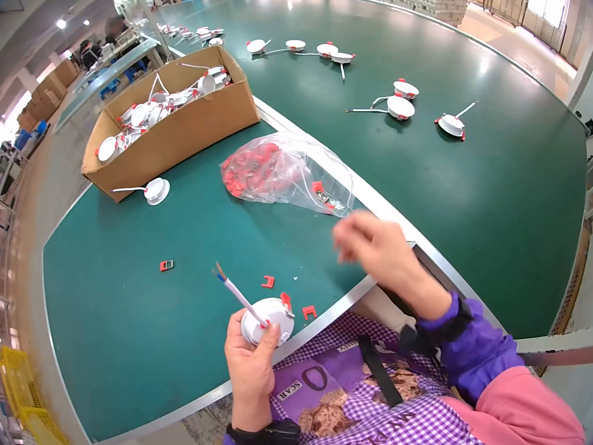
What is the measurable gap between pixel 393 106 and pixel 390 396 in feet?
1.960

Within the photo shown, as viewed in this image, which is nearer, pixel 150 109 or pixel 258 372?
pixel 258 372

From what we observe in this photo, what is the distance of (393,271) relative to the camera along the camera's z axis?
0.247 metres

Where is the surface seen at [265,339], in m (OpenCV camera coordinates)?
(-0.038, 0.140, 0.265)

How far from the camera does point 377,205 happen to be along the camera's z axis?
42.2cm

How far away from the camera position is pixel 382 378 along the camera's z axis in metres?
0.307

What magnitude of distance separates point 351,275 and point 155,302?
1.236 feet

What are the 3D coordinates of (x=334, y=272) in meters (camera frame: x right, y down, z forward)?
(0.062, 0.081, 0.385)

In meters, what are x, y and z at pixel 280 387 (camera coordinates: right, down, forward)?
(-0.031, 0.313, 0.383)

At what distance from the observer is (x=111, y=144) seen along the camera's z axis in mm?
491

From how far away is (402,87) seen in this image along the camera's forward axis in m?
0.536

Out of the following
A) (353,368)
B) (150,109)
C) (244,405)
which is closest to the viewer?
(244,405)

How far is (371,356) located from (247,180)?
0.400 m

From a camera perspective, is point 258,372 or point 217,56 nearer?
point 258,372

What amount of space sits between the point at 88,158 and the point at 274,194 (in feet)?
1.692

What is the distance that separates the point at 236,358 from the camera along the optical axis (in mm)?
251

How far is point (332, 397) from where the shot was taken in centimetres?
31.2

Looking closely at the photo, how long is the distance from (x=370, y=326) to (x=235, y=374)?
1.005 ft

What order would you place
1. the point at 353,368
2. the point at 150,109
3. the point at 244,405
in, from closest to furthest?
the point at 244,405 → the point at 353,368 → the point at 150,109

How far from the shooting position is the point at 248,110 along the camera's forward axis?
1.648ft

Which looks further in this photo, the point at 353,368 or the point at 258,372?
the point at 353,368

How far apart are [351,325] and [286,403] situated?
0.692ft

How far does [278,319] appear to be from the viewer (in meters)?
0.280
